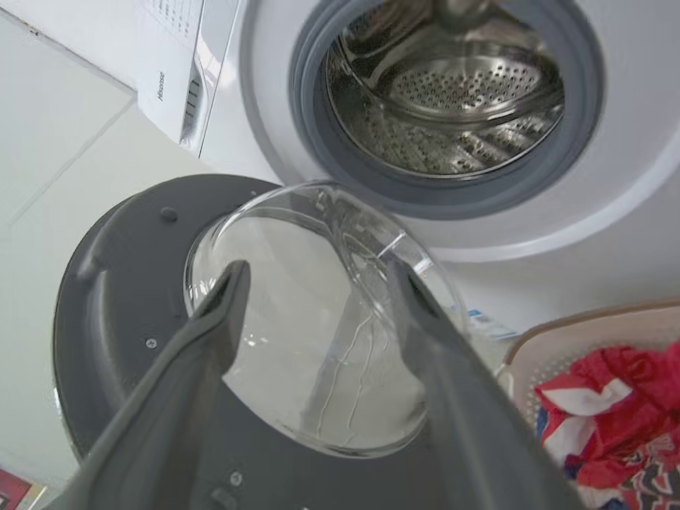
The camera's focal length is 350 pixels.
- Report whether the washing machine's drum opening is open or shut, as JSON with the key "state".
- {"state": "open"}
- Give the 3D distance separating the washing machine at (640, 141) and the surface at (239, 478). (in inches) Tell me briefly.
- Just about 18.4 inches.
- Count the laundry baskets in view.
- One basket
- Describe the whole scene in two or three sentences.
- A dark grey gripper is positioned near a clear, round, bowl-shaped transparent piece in front of a white front-loading washing machine with a metal drum. To the lower right, a pale pinkish basket holds red, white and blue clothes. The floor is covered with light-coloured tiles.
